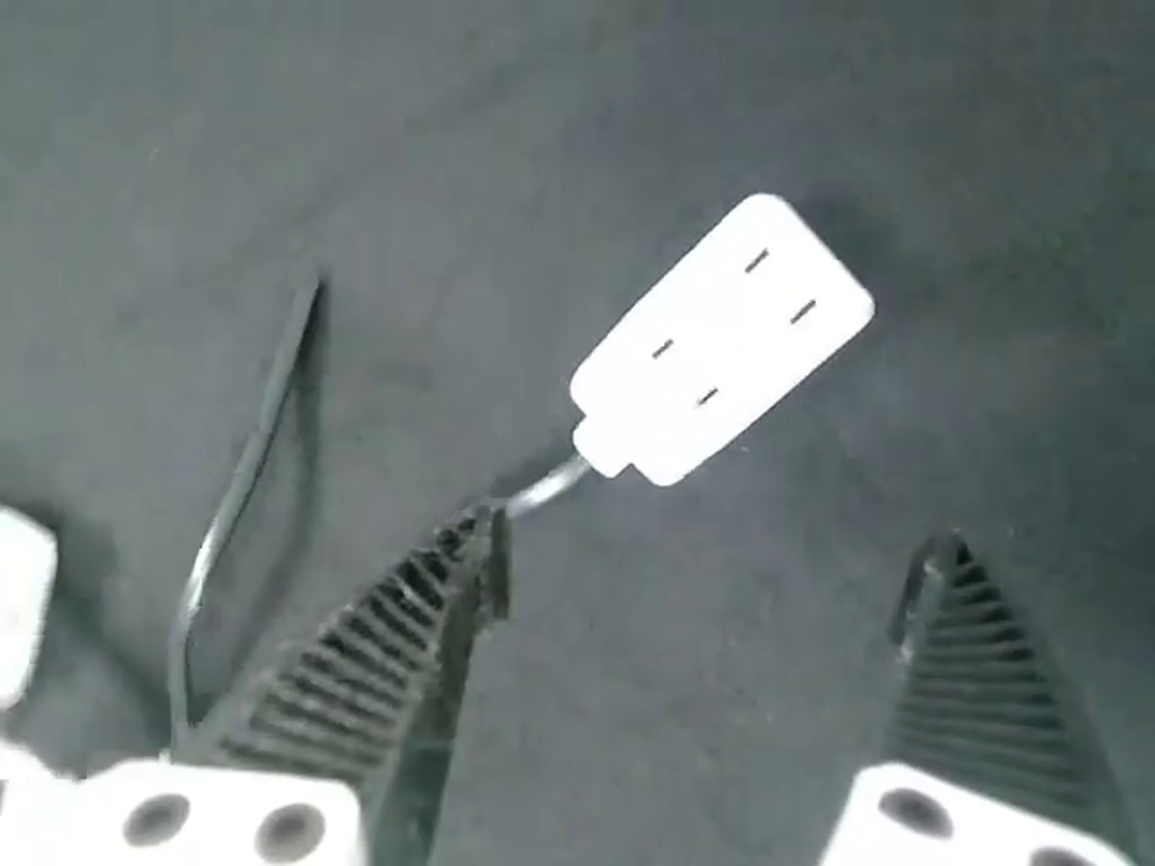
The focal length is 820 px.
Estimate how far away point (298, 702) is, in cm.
8.8
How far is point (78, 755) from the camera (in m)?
0.227
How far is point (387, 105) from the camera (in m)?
0.169
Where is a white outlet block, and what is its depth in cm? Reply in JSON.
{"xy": [760, 302], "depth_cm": 13.9}
